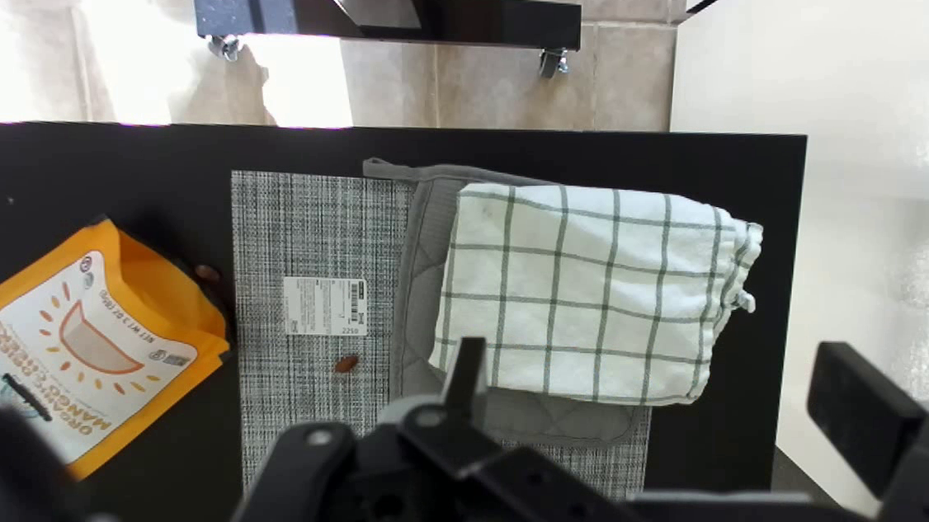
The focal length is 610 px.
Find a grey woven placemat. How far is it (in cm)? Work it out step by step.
Position in the image: (319, 223)
Edge pixels: (238, 327), (389, 327)
Apparent size = 389 − 238 = 151 px
True size ≈ 11.4 cm
Depth = focal length × true size ÷ apparent size = 610 × 11.4 ÷ 151 = 46.1 cm
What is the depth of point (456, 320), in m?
0.444
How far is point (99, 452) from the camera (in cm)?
45.8
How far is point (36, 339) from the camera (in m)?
0.426
